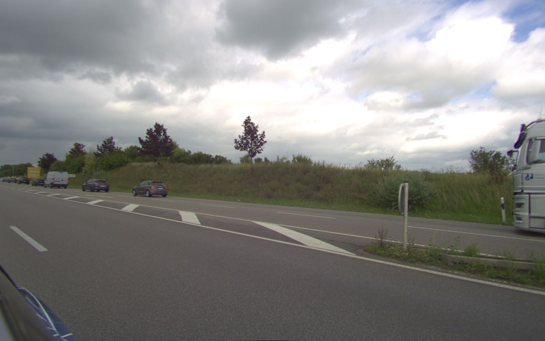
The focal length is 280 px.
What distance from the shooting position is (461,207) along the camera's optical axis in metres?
15.2

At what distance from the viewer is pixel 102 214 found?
37.0 feet

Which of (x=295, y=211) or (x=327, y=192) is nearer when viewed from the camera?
(x=295, y=211)

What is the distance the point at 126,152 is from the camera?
70.0 metres

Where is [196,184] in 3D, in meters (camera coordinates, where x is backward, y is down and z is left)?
(-32.42, 1.65, 8.21)

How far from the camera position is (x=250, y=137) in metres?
29.4

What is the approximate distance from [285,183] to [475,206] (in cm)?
1316

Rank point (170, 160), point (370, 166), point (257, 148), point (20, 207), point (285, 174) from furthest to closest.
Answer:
point (170, 160) → point (257, 148) → point (285, 174) → point (370, 166) → point (20, 207)

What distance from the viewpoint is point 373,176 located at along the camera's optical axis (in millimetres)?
20534

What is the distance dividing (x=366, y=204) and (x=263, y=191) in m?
9.33

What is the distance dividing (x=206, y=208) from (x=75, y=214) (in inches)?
230

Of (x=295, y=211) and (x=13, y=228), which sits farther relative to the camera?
(x=295, y=211)

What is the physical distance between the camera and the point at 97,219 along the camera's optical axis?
9.82 metres

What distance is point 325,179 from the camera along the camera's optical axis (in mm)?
22530

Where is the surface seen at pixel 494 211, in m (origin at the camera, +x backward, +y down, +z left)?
(-14.39, 2.06, -11.50)

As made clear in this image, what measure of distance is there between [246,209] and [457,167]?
1470 cm

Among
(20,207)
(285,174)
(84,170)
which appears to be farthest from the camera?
(84,170)

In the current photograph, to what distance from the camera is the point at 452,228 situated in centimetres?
947

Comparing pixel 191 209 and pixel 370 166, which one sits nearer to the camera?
pixel 191 209

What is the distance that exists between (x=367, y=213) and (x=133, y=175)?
40.8 meters

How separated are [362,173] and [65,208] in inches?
749

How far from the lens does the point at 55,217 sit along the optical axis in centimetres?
1036

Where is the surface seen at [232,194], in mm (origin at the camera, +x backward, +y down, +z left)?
(-26551, 2255, 3359)
